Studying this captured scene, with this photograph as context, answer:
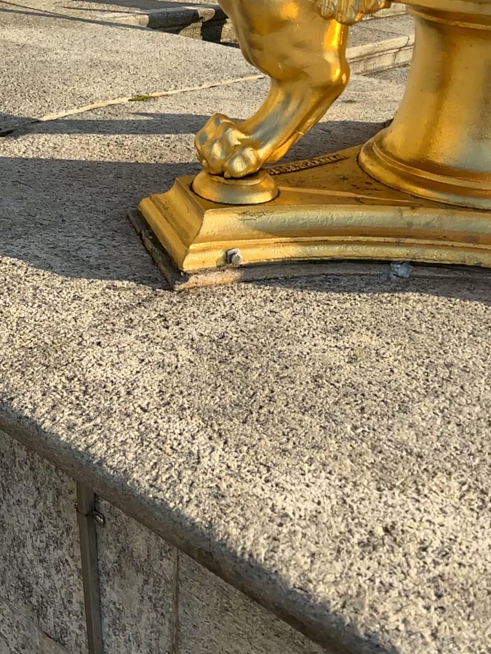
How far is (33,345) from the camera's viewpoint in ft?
2.50

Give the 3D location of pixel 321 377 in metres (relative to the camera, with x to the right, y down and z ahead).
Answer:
(0.07, 0.05, 0.73)

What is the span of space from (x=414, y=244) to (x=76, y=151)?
23.5 inches

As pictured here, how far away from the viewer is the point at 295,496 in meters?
0.60

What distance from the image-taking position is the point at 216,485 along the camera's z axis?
604mm

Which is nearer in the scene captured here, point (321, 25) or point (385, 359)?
point (385, 359)

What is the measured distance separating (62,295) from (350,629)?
1.63ft

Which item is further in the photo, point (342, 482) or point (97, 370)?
point (97, 370)

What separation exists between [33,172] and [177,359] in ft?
1.79

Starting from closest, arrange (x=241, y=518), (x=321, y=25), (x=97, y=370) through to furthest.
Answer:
(x=241, y=518)
(x=97, y=370)
(x=321, y=25)

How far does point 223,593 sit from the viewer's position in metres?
0.79

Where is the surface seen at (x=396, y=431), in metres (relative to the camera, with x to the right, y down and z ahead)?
(0.13, 0.09, 0.67)

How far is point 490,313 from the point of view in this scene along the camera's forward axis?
0.85 metres

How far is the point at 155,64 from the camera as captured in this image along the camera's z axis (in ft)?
5.90

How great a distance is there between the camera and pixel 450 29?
0.93m

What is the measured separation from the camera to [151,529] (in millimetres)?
592

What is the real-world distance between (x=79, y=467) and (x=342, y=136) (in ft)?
3.32

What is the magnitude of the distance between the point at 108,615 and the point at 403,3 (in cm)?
81

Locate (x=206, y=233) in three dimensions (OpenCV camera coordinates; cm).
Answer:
(-5, -11, 89)

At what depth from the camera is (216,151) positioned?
3.00ft

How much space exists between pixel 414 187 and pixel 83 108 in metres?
0.74

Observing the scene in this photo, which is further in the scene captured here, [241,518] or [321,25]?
[321,25]

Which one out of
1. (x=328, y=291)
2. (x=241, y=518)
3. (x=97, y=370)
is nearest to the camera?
(x=241, y=518)
